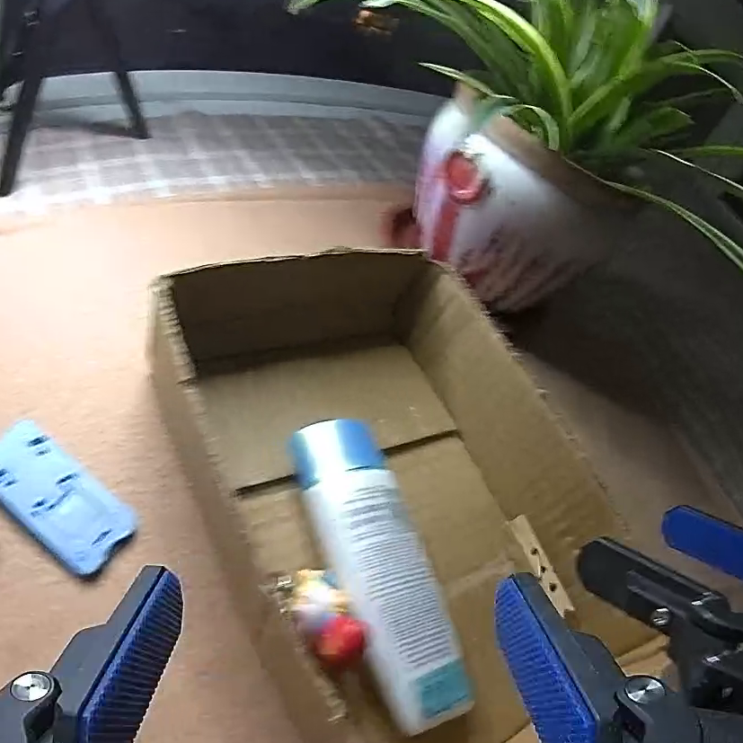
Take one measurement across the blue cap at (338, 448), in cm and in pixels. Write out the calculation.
Real size ≈ 3.9 cm
Endpoints: (293, 460), (373, 439)
Apparent size = √((373 - 293)² + (460 - 439)²) = 83 px
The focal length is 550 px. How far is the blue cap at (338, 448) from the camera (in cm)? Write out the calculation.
Depth = focal length × real size / apparent size = 550 × 3.9 / 83 = 25.8 cm
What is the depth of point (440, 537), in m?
0.276
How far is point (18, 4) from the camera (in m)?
0.296
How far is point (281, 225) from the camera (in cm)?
38.9
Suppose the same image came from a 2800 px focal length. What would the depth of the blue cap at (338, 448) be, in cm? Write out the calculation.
Depth = focal length × real size / apparent size = 2800 × 3.9 / 83 = 131.6 cm
